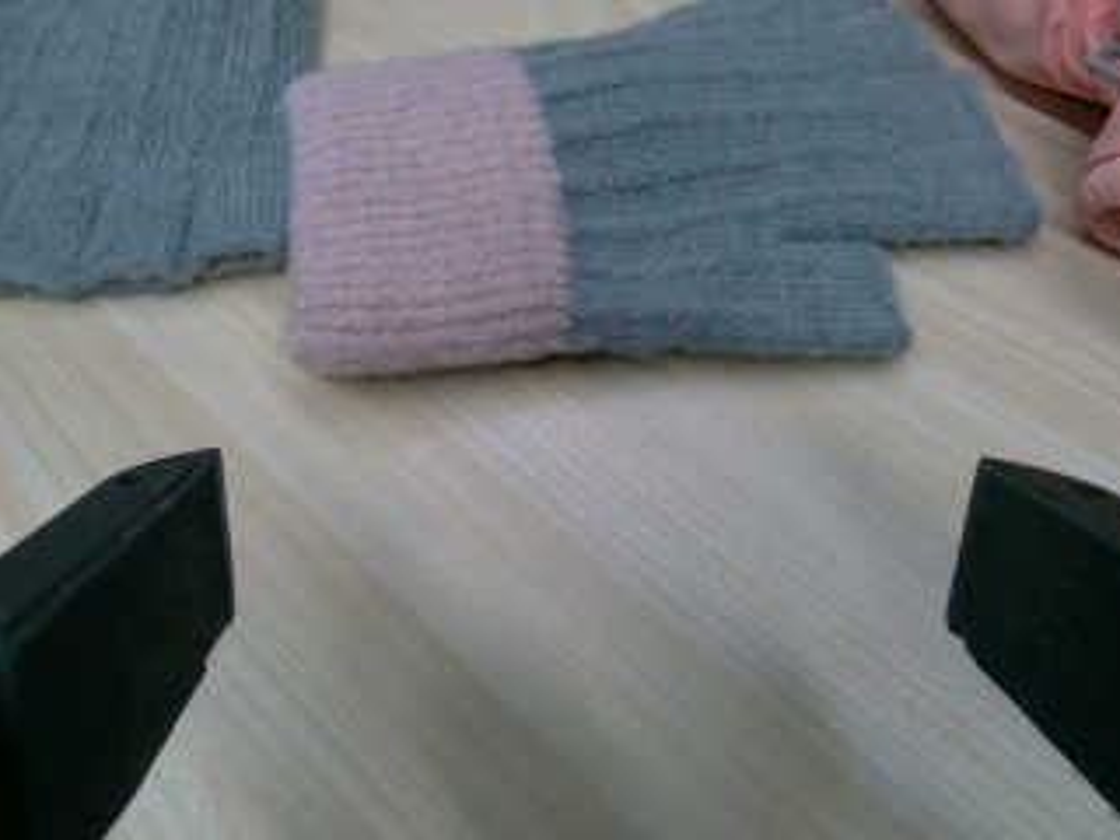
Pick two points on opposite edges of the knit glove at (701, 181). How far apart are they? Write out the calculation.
True size ~ 15.0 cm
Edge pixels: (297, 196), (1017, 170)
Size in pixels = sqrt((1017 - 297)**2 + (196 - 170)**2) = 720 px
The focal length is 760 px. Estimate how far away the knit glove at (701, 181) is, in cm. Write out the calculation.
Depth = focal length * true size / size in pixels = 760 * 15.0 / 720 = 15.8 cm
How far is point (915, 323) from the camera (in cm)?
15.1
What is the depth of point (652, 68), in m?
0.17
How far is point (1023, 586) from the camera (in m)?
0.08
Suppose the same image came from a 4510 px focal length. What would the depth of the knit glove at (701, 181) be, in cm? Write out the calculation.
Depth = focal length * true size / size in pixels = 4510 * 15.0 / 720 = 94.0 cm
